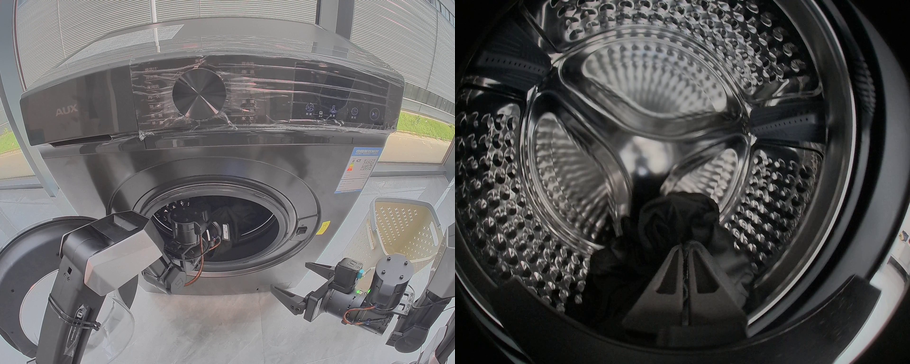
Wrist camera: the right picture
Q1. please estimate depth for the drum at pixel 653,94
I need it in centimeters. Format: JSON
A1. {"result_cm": 18.0}

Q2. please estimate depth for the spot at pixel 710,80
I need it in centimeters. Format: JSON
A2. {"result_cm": 21.7}

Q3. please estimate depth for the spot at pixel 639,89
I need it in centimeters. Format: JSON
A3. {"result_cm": 16.9}

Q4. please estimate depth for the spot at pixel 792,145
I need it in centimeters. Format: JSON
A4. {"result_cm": 17.9}

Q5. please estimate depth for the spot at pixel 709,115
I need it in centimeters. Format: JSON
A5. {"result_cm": 22.3}

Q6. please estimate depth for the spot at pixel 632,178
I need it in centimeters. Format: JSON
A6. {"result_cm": 18.1}

